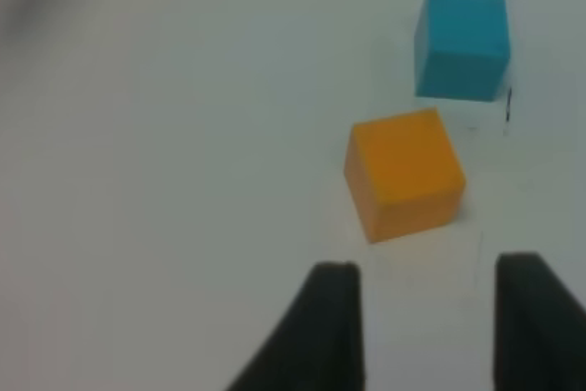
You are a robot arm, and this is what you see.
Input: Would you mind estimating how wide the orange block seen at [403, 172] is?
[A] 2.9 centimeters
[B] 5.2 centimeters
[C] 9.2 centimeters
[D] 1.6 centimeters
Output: B
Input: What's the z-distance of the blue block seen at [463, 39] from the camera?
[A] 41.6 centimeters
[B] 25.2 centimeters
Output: A
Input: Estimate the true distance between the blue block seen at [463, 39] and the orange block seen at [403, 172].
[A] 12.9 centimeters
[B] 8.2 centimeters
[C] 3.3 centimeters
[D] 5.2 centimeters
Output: B
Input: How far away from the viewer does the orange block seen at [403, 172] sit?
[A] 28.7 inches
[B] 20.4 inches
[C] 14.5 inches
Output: C
